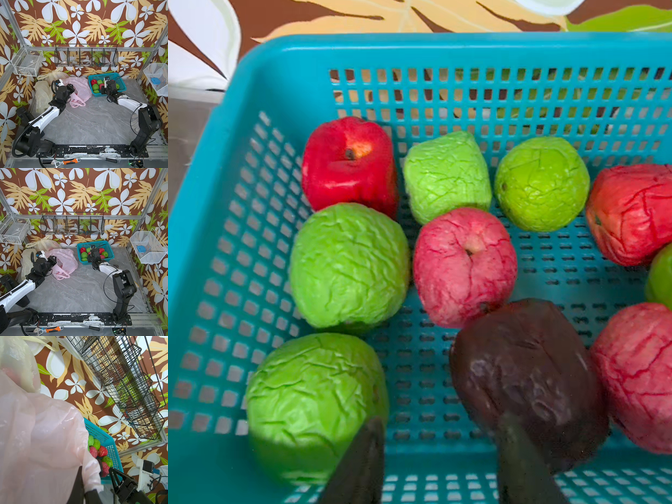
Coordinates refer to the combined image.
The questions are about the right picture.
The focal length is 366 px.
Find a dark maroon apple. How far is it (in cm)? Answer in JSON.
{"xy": [530, 382], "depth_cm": 17.3}
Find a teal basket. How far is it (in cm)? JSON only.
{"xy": [482, 52], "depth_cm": 23.9}
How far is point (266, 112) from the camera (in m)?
0.229
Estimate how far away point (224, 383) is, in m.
0.170
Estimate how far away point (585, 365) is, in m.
0.180
